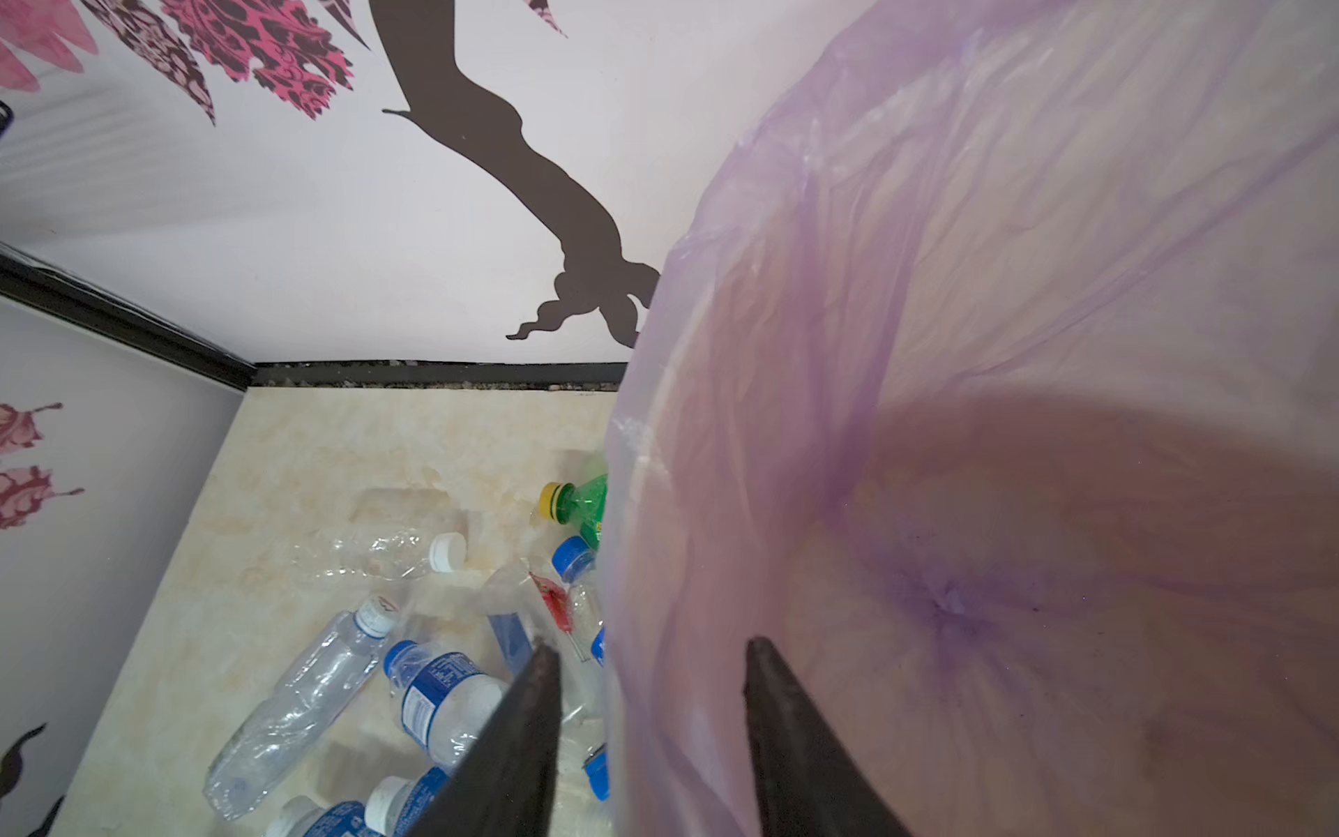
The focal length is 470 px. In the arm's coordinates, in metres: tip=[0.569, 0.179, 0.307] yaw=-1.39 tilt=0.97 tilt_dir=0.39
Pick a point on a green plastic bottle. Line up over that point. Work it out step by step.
Green plastic bottle: pixel (569, 503)
Where the gripper would land: (644, 664)
Offset right in the image: about -0.139 m
Offset up in the image: about 0.106 m
Image right, in the arm's axes = (cos(yaw), sin(yaw)) = (cos(-1.39), sin(-1.39)) = (0.180, -0.984)
Image up, in the arm's axes = (-sin(yaw), cos(yaw)) = (0.984, 0.180)
Move = offset right * image right + offset up * image up = -0.139 * (0.180, -0.984) + 0.106 * (0.984, 0.180) = (0.079, 0.156) m
Target = tip + move = (0.569, 0.179) + (0.079, 0.156) = (0.648, 0.335) m
Length of the move = sqrt(0.079^2 + 0.156^2) = 0.175 m
Lined up before moving (within 0.02 m)? 0.175 >= 0.02, so no
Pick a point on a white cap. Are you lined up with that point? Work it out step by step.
White cap: pixel (379, 614)
Where the gripper would land: (644, 664)
Offset right in the image: about -0.314 m
Offset up in the image: about 0.031 m
Image right, in the arm's axes = (cos(yaw), sin(yaw)) = (cos(-1.39), sin(-1.39)) = (0.180, -0.984)
Image up, in the arm's axes = (-sin(yaw), cos(yaw)) = (0.984, 0.180)
Move = offset right * image right + offset up * image up = -0.314 * (0.180, -0.984) + 0.031 * (0.984, 0.180) = (-0.026, 0.315) m
Target = tip + move = (0.569, 0.179) + (-0.026, 0.315) = (0.543, 0.494) m
Length of the move = sqrt((-0.026)^2 + 0.315^2) = 0.316 m
Lined up (within 0.02 m)? 0.316 >= 0.02, so no
